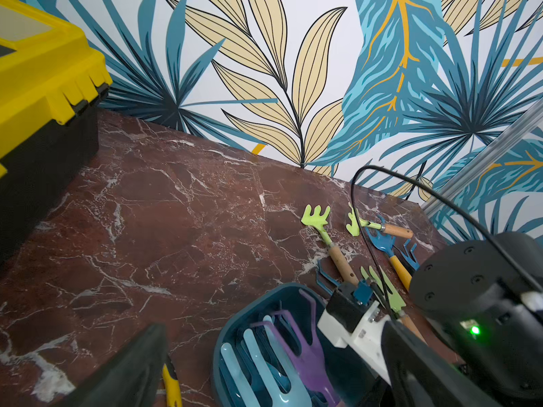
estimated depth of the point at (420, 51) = 49.9 cm.
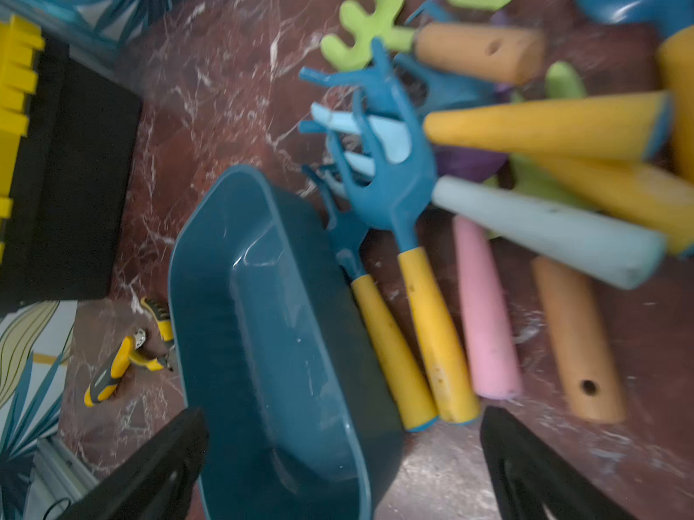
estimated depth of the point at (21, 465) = 55.0 cm.
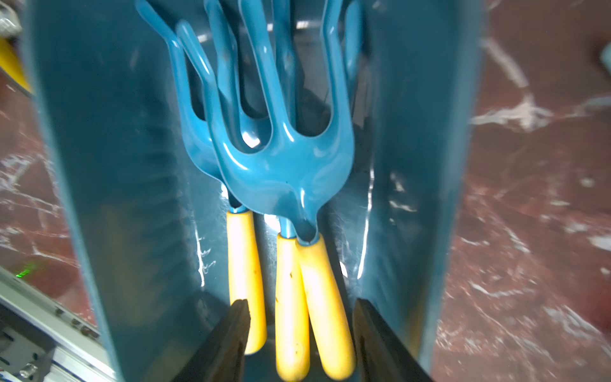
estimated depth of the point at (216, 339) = 7.1 cm.
